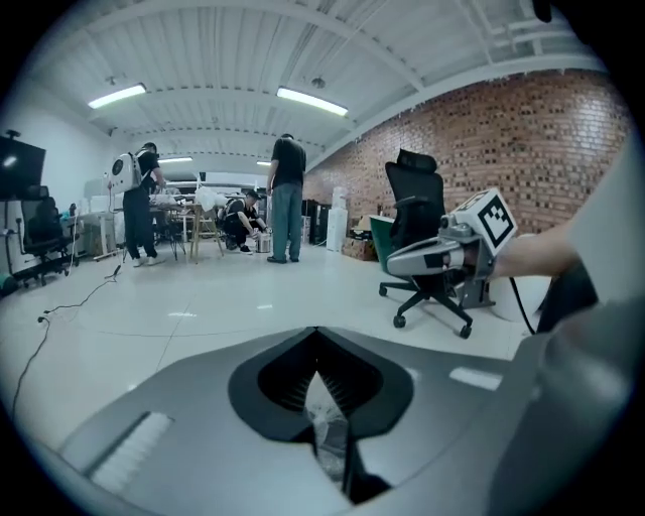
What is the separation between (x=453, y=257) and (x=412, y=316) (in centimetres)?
81.3

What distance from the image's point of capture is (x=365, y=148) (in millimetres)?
2580

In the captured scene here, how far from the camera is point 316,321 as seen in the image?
28.99 inches

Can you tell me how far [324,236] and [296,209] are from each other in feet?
6.609

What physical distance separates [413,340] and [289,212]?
169.7cm

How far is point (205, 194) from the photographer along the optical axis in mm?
1433

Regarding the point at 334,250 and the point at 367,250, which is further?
the point at 334,250

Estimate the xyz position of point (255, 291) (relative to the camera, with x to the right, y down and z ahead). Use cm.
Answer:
(-44.5, 26.0, 103.5)

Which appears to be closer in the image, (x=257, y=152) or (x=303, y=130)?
(x=303, y=130)

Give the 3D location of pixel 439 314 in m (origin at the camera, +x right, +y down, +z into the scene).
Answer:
(0.776, 0.377, 0.778)

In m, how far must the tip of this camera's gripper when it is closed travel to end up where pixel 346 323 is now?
0.704

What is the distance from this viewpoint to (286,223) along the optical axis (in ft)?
5.801

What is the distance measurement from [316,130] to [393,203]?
2866mm

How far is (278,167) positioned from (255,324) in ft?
5.403

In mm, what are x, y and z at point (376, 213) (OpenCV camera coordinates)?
(1009, -731, 2464)

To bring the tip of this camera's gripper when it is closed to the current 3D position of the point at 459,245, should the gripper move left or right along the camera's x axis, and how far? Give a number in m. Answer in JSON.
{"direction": "right", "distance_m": 0.176}

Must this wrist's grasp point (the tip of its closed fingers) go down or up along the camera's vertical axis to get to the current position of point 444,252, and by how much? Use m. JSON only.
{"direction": "up", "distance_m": 0.058}

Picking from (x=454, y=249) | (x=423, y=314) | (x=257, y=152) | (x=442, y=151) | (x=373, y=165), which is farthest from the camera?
(x=257, y=152)

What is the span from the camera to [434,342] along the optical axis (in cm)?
55.4

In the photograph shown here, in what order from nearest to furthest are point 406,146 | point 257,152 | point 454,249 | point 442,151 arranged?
point 454,249 → point 442,151 → point 406,146 → point 257,152

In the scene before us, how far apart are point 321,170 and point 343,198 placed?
189.4 cm

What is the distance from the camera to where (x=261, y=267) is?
1.633 m

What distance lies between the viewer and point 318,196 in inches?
172.62

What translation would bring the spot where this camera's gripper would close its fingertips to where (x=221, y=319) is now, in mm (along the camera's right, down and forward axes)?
(-490, 270, 548)

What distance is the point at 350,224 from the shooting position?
3.118 metres

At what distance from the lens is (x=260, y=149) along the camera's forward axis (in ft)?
13.623

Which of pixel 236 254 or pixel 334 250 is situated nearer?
pixel 236 254
